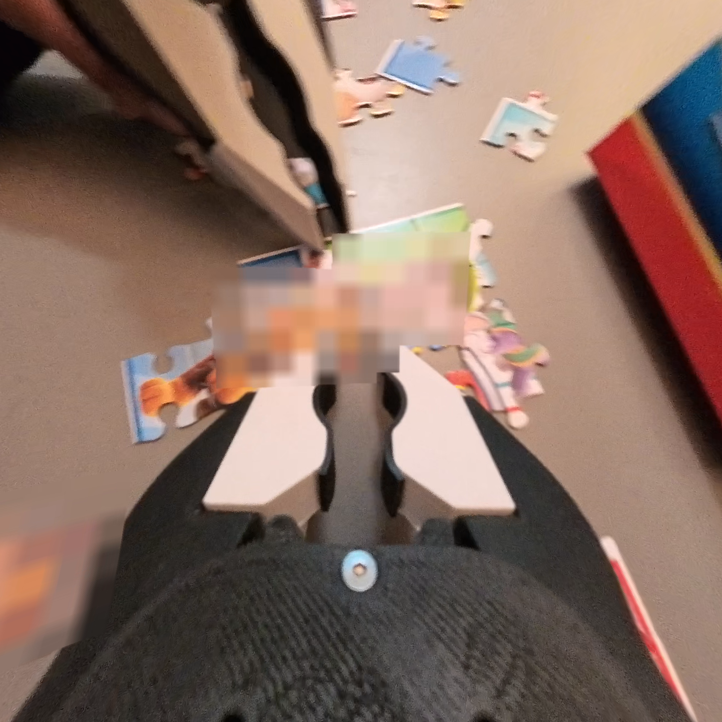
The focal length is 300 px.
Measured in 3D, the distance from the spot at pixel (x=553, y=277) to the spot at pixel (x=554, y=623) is 17 centimeters.
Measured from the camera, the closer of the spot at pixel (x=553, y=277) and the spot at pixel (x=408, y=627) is the spot at pixel (x=408, y=627).
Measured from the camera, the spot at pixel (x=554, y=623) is 4 centimeters away.
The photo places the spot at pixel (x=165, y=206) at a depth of 17 centimeters.
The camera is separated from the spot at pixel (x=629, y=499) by 14 centimeters.
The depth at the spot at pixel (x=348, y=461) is 15 centimeters.
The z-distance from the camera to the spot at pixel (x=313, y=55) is 13 centimeters.
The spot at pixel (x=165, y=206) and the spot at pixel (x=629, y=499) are 29 centimeters apart.
